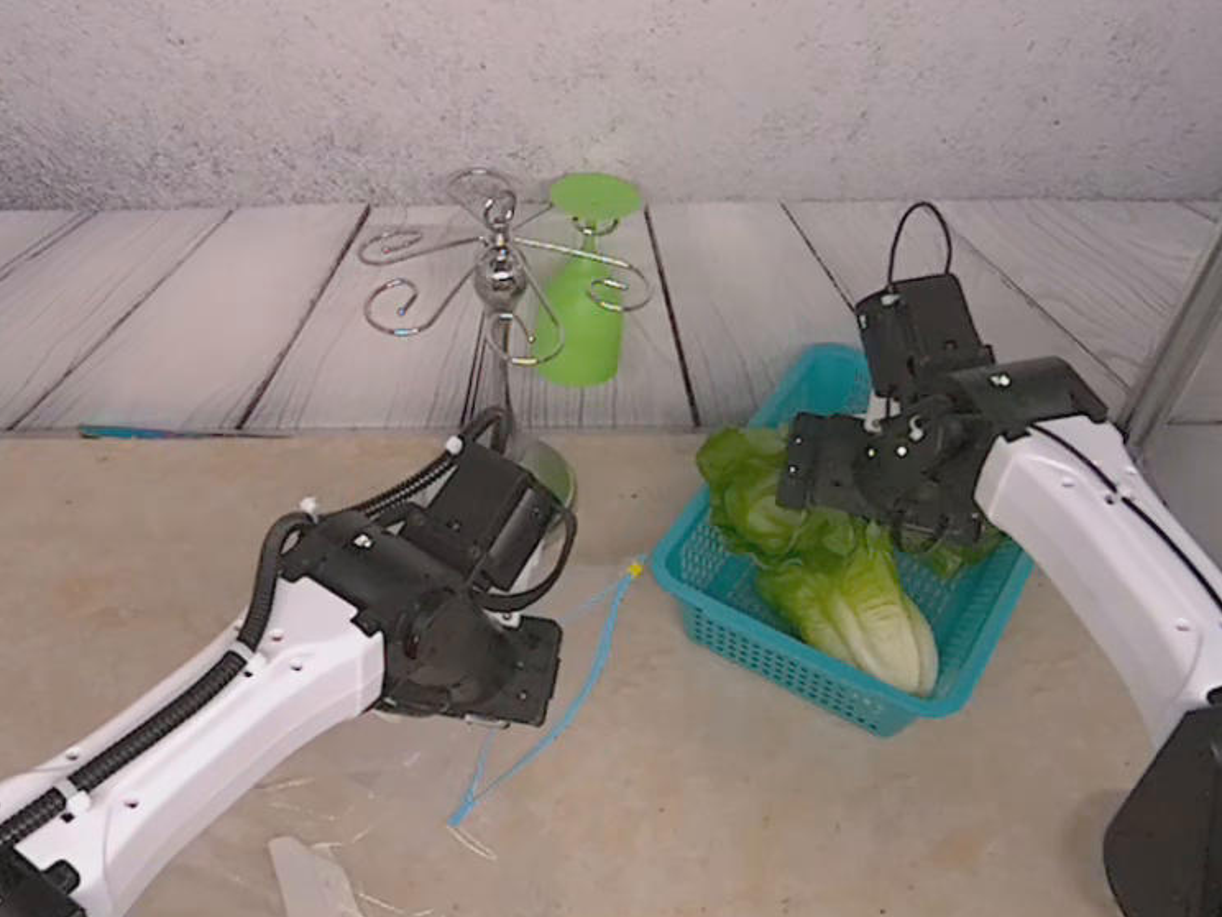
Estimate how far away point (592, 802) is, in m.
0.98
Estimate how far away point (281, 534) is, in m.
0.60
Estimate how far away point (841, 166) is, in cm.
105.6
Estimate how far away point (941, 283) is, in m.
0.73
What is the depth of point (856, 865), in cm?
94.2
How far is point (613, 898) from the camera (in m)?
0.93
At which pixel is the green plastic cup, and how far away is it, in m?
(578, 316), 1.083 m
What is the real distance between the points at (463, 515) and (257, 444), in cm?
64.1
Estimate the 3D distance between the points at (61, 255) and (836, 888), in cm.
84.7
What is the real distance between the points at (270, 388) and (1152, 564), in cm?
86.3
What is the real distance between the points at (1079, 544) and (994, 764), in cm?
45.8
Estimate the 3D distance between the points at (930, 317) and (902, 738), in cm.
41.8
